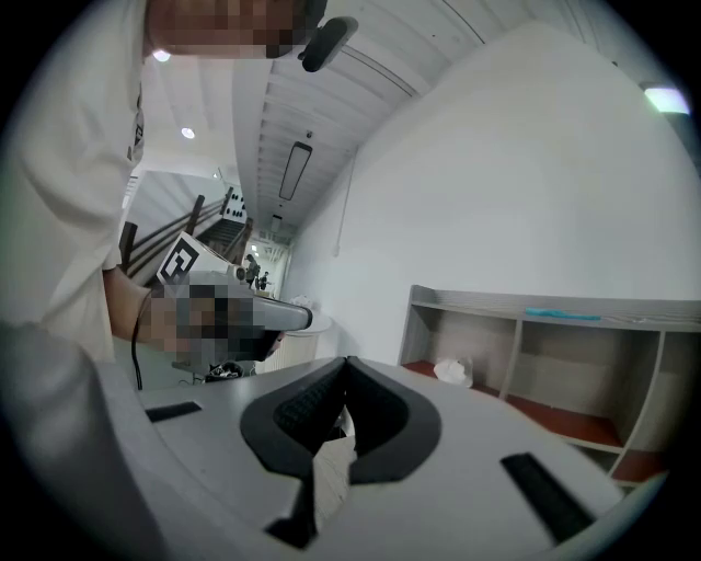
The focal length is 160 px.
Give the depth of the pack at column 451, row 370 relative to the camera.
1. 36.7 cm
2. 70.3 cm
1. 36.7 cm
How far away from the viewer does the point at column 380, row 216 sit?
1. 99.0 cm
2. 148.7 cm
1. 99.0 cm
Give an estimate of the distance between the pack at column 451, row 370 and the point at column 259, row 245.
1. 612.9 cm
2. 2022.0 cm
3. 337.4 cm
4. 1113.2 cm
1. 612.9 cm
distance from camera to the point at column 491, row 297?
1. 20.7 cm
2. 39.0 cm
2. 39.0 cm
distance camera the point at column 470, row 361
1. 59.8 cm
2. 94.0 cm
3. 38.1 cm
3. 38.1 cm
